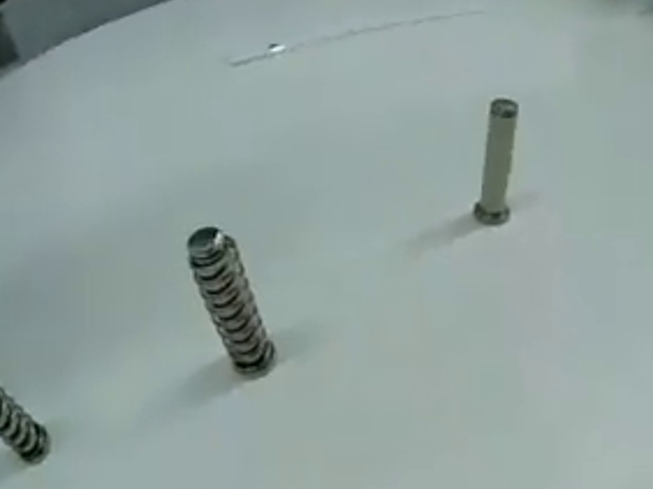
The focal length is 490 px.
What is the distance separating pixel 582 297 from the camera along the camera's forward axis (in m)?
0.17

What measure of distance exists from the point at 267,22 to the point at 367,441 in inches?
21.60

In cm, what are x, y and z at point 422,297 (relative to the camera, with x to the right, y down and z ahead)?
(3.7, 2.1, 18.6)

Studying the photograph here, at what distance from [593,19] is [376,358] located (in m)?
0.56

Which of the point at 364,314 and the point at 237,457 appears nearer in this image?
the point at 237,457

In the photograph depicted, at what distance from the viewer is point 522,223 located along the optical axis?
211 mm

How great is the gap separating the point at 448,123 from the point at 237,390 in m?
0.21

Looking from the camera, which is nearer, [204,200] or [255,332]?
[255,332]

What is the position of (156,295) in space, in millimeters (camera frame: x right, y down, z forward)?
(-78, 20, 214)

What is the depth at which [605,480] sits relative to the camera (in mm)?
116

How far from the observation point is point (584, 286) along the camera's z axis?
0.18 meters

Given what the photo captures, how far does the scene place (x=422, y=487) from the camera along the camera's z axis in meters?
0.13

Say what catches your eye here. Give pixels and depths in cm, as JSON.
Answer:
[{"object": "bare pin", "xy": [499, 163], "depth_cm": 19.6}]

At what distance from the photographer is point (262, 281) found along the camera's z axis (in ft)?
0.68

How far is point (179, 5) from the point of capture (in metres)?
0.81

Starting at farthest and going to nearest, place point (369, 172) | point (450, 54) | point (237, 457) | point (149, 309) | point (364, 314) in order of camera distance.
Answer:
point (450, 54) > point (369, 172) > point (149, 309) > point (364, 314) > point (237, 457)

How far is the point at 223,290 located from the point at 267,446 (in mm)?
51

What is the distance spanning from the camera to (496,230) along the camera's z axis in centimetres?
21.1
